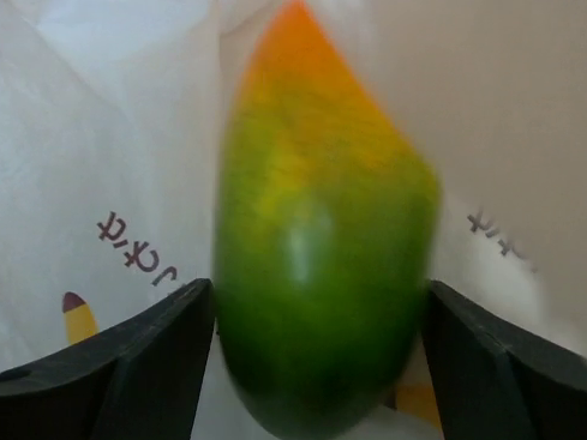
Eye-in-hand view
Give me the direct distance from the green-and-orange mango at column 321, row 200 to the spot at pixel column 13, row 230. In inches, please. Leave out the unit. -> 5.9
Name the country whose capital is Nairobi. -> Kenya
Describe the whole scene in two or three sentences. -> A blurry green mango with an orange tip fills the middle of the view. Behind it is a pale, wrinkled surface with some brown printed marks and small yellow-and-brown shapes. Dark gripper fingers reach in from the lower left and lower right.
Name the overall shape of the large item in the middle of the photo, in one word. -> Oval
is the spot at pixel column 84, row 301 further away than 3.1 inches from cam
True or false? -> True.
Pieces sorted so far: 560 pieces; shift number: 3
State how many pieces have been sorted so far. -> 560 pieces
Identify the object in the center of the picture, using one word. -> Mango
